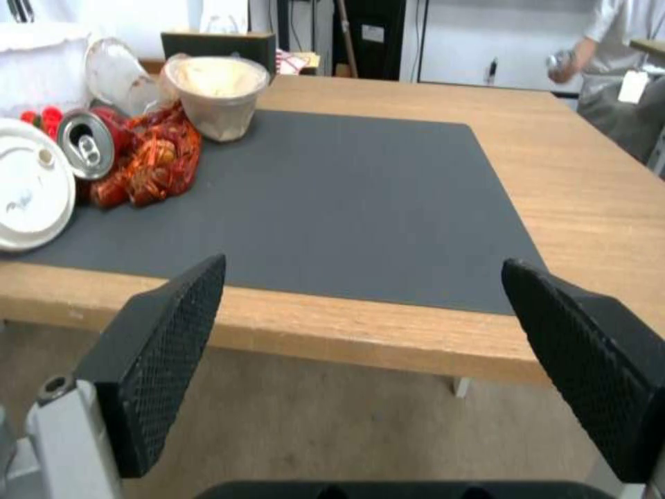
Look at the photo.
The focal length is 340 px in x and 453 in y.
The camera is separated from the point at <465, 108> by 64.0 centimeters.
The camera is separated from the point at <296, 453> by 95.5 centimeters.
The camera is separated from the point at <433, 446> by 98.0 centimeters.
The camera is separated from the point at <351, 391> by 109.8 centimeters.
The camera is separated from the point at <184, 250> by 32.1 centimeters.
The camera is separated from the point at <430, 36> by 263.2 centimeters.
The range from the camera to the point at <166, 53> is 70.3 centimeters.
